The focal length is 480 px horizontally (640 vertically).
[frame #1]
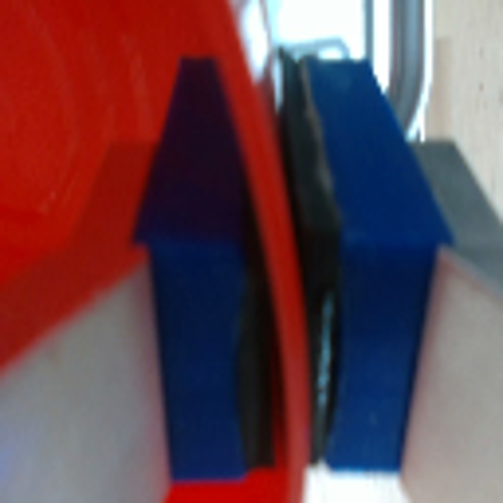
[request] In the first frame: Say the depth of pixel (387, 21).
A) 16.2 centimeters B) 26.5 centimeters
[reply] B)
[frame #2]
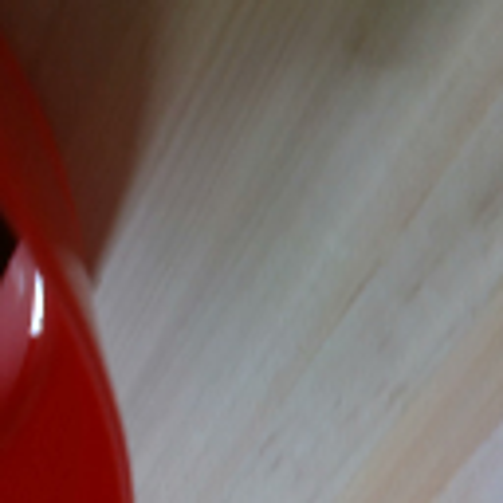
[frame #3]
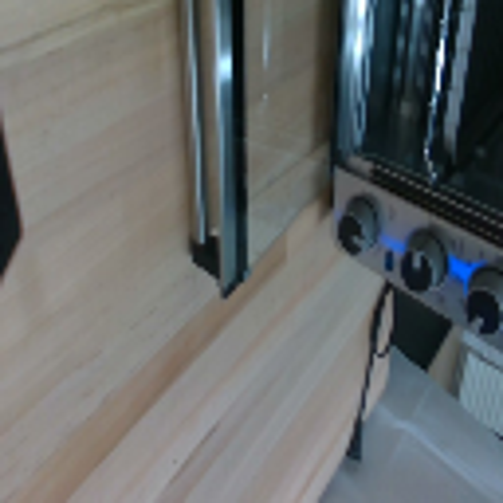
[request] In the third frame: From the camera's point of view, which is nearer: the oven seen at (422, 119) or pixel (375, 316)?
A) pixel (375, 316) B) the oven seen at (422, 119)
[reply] B)
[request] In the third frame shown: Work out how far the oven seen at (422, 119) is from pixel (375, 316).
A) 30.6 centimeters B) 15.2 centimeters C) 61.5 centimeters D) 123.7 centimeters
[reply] A)
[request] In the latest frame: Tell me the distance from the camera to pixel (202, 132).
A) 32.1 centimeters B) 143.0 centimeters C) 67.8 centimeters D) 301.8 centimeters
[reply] A)
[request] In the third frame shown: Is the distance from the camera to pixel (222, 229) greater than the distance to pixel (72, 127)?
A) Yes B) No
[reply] A)
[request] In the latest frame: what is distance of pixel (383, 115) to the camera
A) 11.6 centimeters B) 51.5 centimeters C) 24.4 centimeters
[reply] B)
